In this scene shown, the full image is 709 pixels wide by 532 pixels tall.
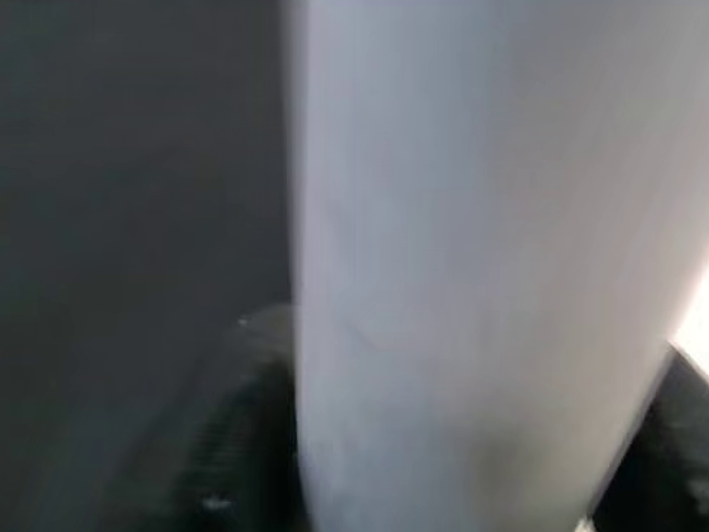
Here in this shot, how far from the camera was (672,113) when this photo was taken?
6.0 cm

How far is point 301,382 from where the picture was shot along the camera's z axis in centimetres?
6.6

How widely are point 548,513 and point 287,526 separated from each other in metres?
0.03

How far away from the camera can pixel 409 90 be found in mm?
54

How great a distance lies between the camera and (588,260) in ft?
0.20

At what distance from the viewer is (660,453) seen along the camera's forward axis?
0.191 ft

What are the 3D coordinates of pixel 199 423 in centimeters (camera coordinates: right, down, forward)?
(-1.6, 1.7, 6.3)

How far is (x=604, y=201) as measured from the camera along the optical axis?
6.1cm

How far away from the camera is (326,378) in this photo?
6.1 cm

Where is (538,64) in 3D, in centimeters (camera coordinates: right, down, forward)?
(1.7, -1.8, 5.2)

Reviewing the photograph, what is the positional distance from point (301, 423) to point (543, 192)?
3.6cm

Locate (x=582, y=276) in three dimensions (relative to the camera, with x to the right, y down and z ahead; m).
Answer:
(0.024, 0.001, 0.060)

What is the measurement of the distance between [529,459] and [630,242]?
0.03m

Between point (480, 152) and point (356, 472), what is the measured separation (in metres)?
0.03

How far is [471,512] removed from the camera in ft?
0.19

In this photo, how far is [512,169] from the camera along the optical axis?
0.06 metres

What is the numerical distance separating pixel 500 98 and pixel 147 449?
5.0 cm
